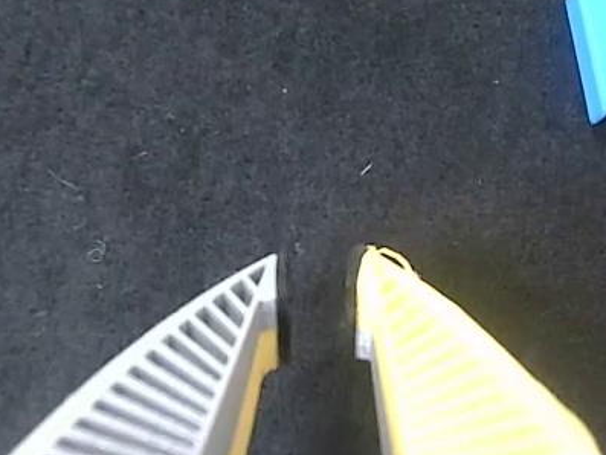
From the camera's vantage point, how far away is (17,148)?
162 millimetres

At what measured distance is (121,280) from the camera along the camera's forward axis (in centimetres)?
15.5

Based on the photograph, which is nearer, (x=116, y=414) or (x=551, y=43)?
(x=116, y=414)

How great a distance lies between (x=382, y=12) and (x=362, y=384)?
3.49 inches

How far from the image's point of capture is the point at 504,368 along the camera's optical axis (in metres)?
0.098

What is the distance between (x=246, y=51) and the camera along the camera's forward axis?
167 millimetres

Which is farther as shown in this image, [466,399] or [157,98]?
[157,98]

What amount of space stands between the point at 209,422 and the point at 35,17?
120mm

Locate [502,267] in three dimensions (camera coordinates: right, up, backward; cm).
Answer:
(4.5, -0.9, -15.6)

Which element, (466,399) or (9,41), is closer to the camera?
(466,399)

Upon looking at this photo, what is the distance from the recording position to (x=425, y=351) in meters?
0.106

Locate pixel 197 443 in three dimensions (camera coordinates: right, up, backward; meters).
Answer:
(-0.013, -0.026, -0.089)

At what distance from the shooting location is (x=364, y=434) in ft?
0.488

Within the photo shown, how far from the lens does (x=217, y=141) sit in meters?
0.162

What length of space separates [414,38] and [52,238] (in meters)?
0.097

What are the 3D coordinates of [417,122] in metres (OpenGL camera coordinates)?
(0.027, 0.025, -0.163)

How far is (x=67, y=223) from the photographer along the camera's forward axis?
158 mm

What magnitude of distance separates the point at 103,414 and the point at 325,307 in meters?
0.068

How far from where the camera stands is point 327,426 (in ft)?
0.489

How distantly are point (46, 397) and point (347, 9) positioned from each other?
0.366 feet
